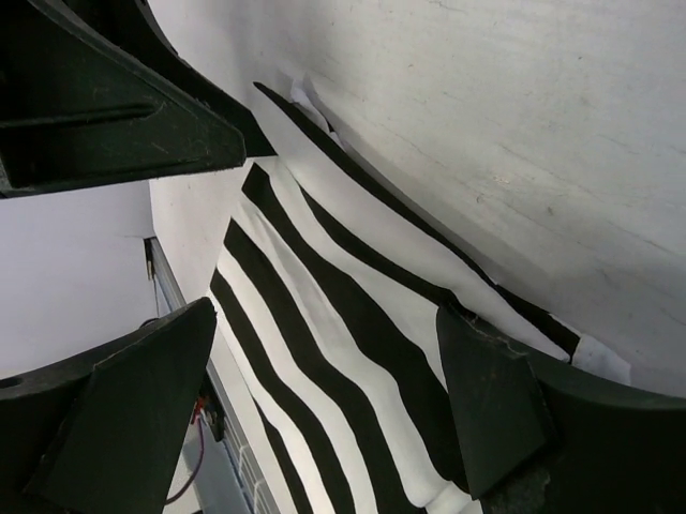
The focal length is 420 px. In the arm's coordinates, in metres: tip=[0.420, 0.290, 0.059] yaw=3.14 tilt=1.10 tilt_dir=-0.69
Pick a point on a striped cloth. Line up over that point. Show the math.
Striped cloth: at (332, 278)
Where the gripper would land: (395, 293)
Gap right in the image ≈ -0.042 m
Gap up in the image ≈ -0.005 m (as if seen from straight overhead; perspective puts the point's pixel above the landing spot)
Image right, in the arm's axes = (cos(yaw), sin(yaw)) = (cos(3.14), sin(3.14)) = (-1.000, 0.002)
Image up, in the arm's axes = (-sin(yaw), cos(yaw)) = (-0.002, -1.000)
Move = gap right × image right + gap up × image up = -0.042 × (-1.000, 0.002) + (-0.005) × (-0.002, -1.000) = (0.042, 0.005) m
Target = tip + move = (0.420, 0.290) + (0.042, 0.005) = (0.462, 0.295) m
Length of the move = √(0.042² + 0.005²) = 0.042 m
Lined up before moving (within 0.02 m)? 0.042 ≥ 0.02, so no
